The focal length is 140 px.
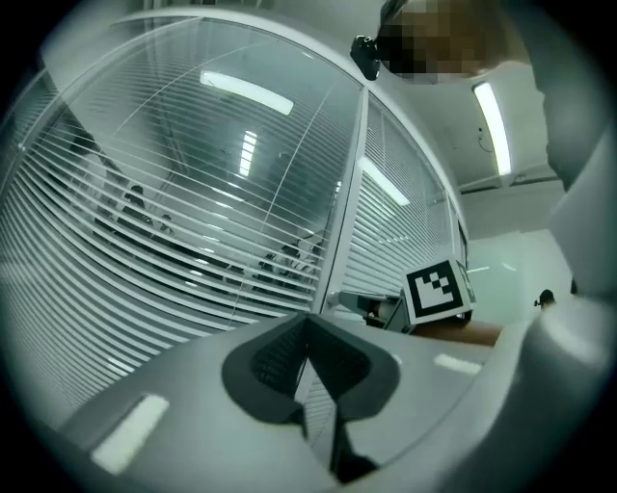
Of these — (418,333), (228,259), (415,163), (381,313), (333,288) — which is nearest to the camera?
(418,333)

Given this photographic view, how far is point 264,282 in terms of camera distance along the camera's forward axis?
257 mm

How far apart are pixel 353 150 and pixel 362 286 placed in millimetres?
397

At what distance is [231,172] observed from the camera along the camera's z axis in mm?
237

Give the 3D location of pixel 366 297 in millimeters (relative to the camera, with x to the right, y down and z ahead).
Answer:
(85, 76, 199)

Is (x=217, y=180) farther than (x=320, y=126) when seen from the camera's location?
No

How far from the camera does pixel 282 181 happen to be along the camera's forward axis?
0.29m

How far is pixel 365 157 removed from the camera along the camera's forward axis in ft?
1.41

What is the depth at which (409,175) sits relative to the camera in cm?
57.4

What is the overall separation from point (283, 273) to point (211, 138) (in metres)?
0.31

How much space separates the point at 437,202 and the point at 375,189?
27.12 inches

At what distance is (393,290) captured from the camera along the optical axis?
417 mm

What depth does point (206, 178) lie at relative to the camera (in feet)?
0.72

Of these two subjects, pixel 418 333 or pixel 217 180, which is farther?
pixel 217 180

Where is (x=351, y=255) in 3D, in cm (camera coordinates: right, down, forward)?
(10.4, 2.5, 34.7)

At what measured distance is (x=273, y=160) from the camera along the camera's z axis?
0.28 meters

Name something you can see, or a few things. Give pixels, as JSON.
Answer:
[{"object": "strip light", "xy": [493, 116]}, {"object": "white ceiling", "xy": [526, 125]}]

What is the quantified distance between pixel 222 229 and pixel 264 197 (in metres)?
0.10
